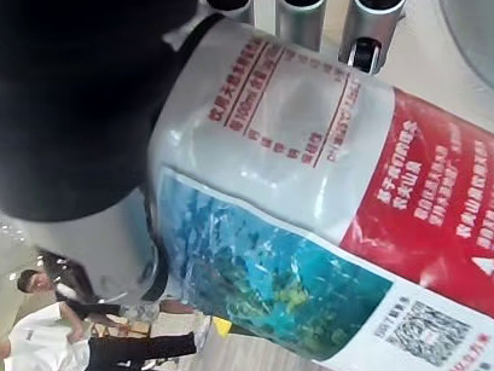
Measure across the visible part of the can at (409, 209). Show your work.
True size: about 6.7 cm
Edge pixels: (334, 369), (453, 116)
Apparent size = sqrt((453 - 334)^2 + (369 - 116)^2) = 280 px
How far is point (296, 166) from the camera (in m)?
0.077
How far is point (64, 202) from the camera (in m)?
0.063
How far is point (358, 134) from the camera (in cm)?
8.0
